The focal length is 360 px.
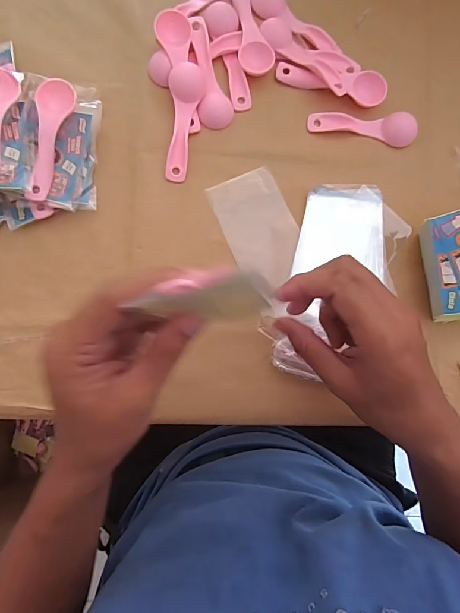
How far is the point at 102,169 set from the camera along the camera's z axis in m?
0.36

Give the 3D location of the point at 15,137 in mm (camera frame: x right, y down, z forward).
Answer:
(-197, -155, 329)

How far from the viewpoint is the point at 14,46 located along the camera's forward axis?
14.35 inches

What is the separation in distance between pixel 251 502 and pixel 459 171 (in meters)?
0.39

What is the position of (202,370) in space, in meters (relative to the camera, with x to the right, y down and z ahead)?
(-0.025, 0.060, 0.335)

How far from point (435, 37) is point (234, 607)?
0.55 m

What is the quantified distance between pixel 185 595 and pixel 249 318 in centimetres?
21.0

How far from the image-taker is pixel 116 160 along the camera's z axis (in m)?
0.36

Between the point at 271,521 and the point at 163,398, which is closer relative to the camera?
the point at 271,521

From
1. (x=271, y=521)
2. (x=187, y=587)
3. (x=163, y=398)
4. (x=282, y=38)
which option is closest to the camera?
(x=187, y=587)

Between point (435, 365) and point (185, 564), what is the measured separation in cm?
28.2

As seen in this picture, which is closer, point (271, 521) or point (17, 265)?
point (271, 521)

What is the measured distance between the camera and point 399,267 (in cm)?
36.2

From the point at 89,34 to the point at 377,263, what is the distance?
0.38 m

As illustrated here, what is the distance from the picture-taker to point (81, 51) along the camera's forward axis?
0.37 m

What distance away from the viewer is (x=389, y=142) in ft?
1.22

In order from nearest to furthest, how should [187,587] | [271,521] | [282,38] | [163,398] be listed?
[187,587], [271,521], [163,398], [282,38]

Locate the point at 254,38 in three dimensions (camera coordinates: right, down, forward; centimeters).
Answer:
(2.4, -27.2, 36.2)

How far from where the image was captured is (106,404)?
20.3cm

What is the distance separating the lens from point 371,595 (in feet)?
0.67

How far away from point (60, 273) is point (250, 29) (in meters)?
0.31

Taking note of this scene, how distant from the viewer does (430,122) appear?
376mm

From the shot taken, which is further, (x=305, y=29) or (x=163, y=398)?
(x=305, y=29)
